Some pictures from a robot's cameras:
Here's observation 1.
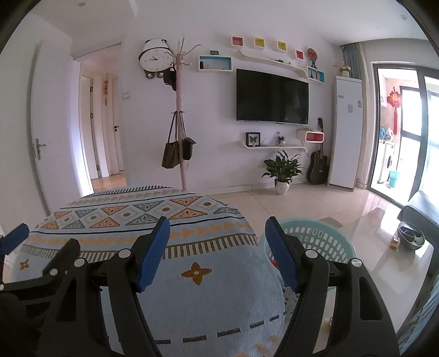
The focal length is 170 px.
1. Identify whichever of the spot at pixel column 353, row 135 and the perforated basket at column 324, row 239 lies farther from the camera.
Of the spot at pixel column 353, row 135 and the perforated basket at column 324, row 239, the more distant from the viewpoint is the spot at pixel column 353, row 135.
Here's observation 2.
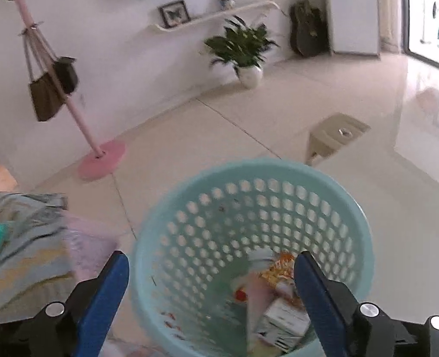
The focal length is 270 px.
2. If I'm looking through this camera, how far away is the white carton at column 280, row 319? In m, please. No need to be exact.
The depth of the white carton at column 280, row 319 is 0.3 meters.
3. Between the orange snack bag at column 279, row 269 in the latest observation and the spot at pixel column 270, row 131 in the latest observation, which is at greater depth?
Between the orange snack bag at column 279, row 269 in the latest observation and the spot at pixel column 270, row 131 in the latest observation, the more distant from the lens is the spot at pixel column 270, row 131 in the latest observation.
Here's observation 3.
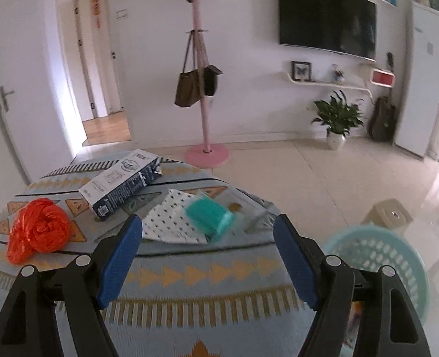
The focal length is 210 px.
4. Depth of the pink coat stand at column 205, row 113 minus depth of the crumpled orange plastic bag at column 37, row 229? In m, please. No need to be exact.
The extra depth of the pink coat stand at column 205, row 113 over the crumpled orange plastic bag at column 37, row 229 is 1.3 meters.
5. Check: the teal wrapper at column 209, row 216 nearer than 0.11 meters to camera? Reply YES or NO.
NO.
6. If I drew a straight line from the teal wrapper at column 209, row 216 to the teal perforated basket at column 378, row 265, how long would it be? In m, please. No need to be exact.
Taking depth into account, the teal wrapper at column 209, row 216 and the teal perforated basket at column 378, row 265 are 0.4 meters apart.
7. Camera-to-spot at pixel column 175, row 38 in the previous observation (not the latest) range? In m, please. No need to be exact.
The spot at pixel column 175, row 38 in the previous observation (not the latest) is at a depth of 1.6 meters.
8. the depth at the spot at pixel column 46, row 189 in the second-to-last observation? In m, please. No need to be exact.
From where the picture was taken, the spot at pixel column 46, row 189 in the second-to-last observation is about 1.6 meters away.
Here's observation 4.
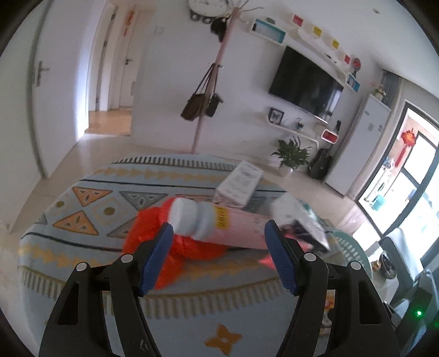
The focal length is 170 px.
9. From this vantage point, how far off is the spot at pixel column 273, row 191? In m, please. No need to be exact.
The depth at the spot at pixel column 273, row 191 is 0.4 meters.
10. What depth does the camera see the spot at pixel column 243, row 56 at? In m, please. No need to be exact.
Relative to the camera, the spot at pixel column 243, row 56 sits at a depth of 1.3 meters.
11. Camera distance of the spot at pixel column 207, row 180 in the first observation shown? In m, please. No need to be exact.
The camera sees the spot at pixel column 207, row 180 in the first observation shown at a depth of 2.0 meters.
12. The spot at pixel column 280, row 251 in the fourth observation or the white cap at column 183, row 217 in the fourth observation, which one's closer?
Checking the white cap at column 183, row 217 in the fourth observation against the spot at pixel column 280, row 251 in the fourth observation, the one with less depth is the spot at pixel column 280, row 251 in the fourth observation.
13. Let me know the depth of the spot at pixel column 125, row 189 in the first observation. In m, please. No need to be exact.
The distance between the lens and the spot at pixel column 125, row 189 in the first observation is 0.5 meters.
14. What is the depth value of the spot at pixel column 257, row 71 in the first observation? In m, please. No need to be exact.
Along the camera's viewing axis, the spot at pixel column 257, row 71 in the first observation is 1.7 meters out.
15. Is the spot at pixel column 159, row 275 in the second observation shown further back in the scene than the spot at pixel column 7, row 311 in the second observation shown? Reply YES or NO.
YES.
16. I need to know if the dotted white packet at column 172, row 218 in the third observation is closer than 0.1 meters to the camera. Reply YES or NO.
NO.
